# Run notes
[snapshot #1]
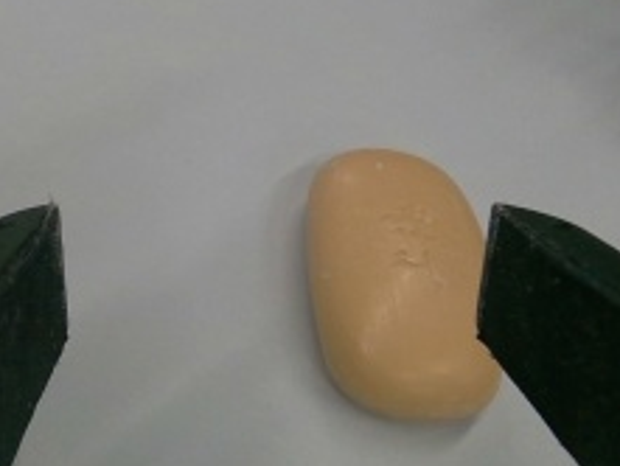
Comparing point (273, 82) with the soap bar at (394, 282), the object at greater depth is point (273, 82).
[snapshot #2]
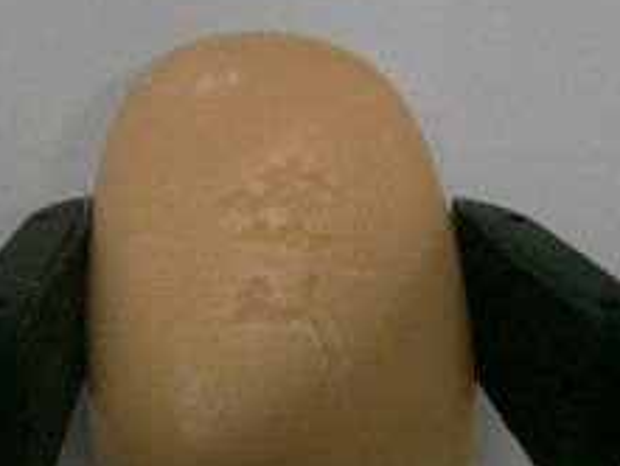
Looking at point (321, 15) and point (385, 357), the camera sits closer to point (385, 357).
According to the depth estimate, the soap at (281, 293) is 2.9 inches from the camera.
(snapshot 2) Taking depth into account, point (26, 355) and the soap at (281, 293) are 1.2 inches apart.
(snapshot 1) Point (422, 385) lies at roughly 6.6 inches from the camera.
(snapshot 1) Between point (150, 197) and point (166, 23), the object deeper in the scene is point (166, 23).
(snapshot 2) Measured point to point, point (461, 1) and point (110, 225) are 3.9 inches apart.
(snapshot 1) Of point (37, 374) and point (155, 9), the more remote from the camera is point (155, 9).
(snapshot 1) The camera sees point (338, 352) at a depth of 6.7 inches.
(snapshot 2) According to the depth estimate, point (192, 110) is 3.2 inches from the camera.
